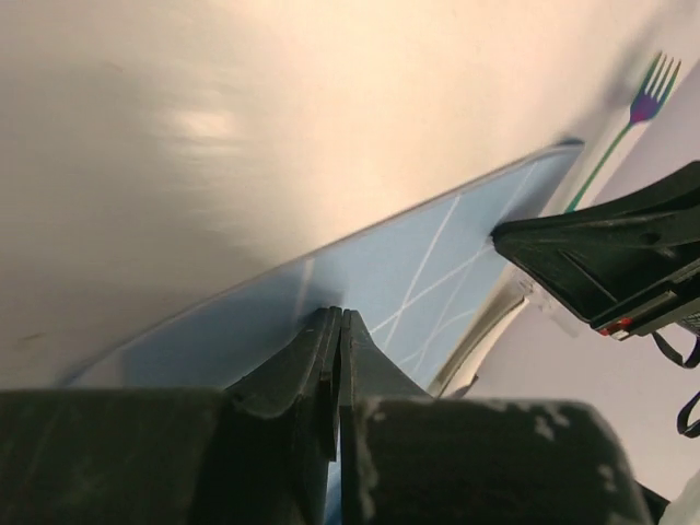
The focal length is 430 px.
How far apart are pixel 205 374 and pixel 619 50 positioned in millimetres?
256

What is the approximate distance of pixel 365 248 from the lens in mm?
141

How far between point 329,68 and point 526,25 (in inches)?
3.30

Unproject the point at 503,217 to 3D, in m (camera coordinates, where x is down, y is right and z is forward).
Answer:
(-0.030, 0.090, 0.258)

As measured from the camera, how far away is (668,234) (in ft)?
0.746

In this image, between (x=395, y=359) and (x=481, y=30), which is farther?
(x=395, y=359)

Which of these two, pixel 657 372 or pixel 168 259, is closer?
pixel 168 259

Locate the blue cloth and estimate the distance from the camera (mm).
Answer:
[404, 272], 183 mm

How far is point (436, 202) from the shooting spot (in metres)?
0.162

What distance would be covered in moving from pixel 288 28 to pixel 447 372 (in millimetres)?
493

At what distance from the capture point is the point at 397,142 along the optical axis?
11.6cm

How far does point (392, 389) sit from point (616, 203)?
23.5cm

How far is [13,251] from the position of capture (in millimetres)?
56

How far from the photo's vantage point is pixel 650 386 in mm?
715

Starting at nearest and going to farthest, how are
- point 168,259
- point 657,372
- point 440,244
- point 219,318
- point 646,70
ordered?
1. point 168,259
2. point 219,318
3. point 440,244
4. point 646,70
5. point 657,372

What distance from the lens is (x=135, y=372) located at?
9.2 cm

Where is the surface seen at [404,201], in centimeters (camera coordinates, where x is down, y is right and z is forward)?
(-2.2, 1.6, 14.3)

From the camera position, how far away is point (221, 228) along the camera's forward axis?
85 millimetres
